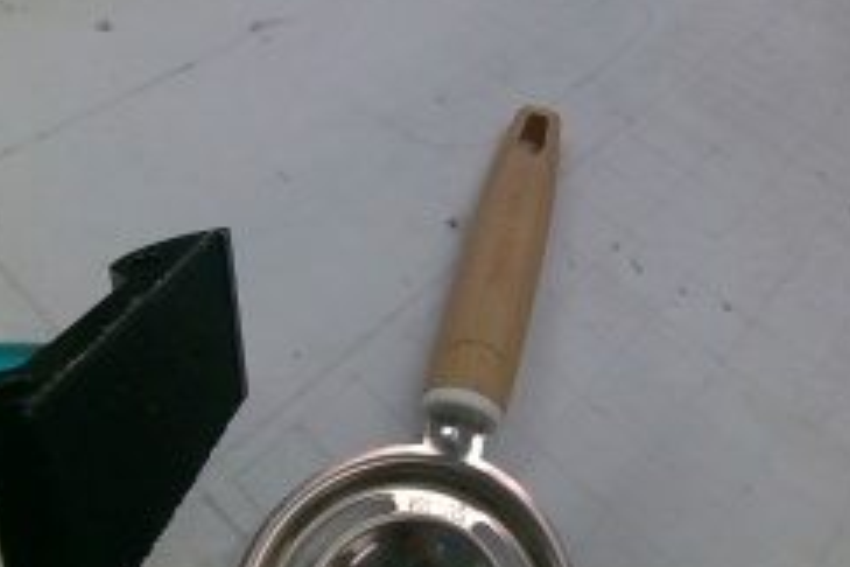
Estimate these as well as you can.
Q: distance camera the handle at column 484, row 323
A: 195 millimetres
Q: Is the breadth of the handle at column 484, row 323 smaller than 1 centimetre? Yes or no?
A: No
